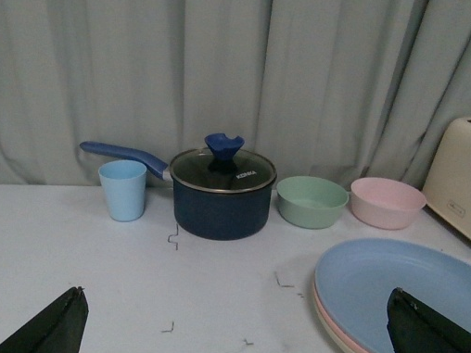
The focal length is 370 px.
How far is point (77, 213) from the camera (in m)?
0.633
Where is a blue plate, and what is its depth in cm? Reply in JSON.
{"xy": [359, 272], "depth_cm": 48.9}
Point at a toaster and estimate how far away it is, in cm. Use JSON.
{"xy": [458, 184], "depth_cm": 59.3}
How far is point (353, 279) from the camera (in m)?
0.479
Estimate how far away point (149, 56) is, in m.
0.575
